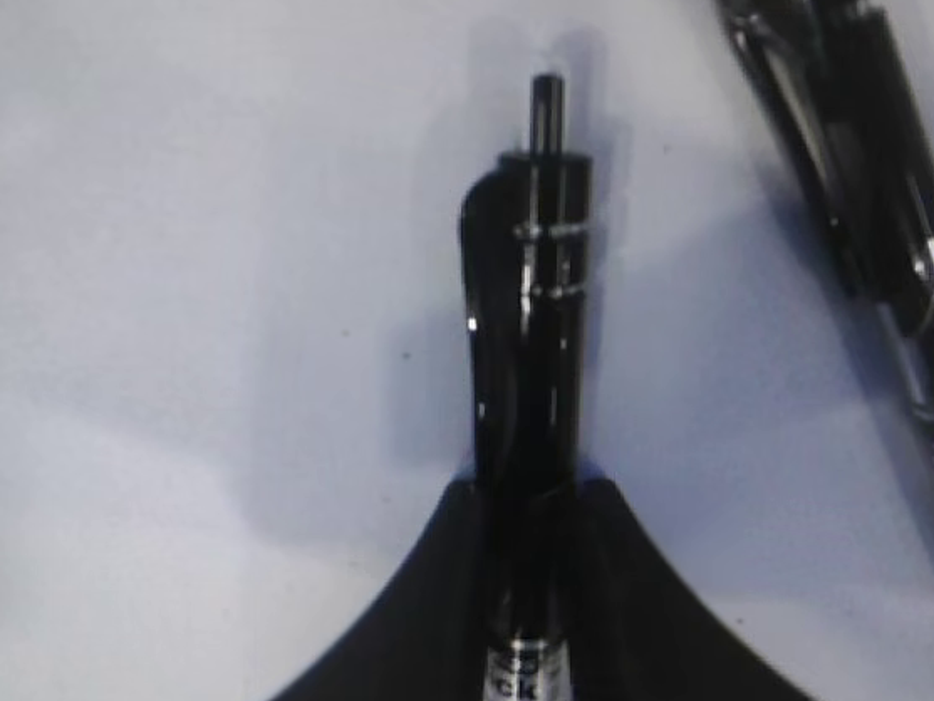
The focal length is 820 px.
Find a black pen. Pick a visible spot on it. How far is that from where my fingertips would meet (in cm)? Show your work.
Where the fingertips would meet: pixel (525, 504), depth ≈ 12.1 cm
Black pen: pixel (524, 217), depth ≈ 9.7 cm
Forward = object depth - fingertip depth = 9.7 - 12.1 = -2.4 cm
Right of the fingertips ≈ 0.0 cm
Down from the fingertips ≈ -3.9 cm
Distance = sqrt(forward^2 + right^2 + down^2) = sqrt((-2.4)^2 + 0.0^2 + (-3.9)^2) = 4.6 cm
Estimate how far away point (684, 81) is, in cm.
10.0
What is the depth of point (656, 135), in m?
0.102
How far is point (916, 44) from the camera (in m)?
0.098
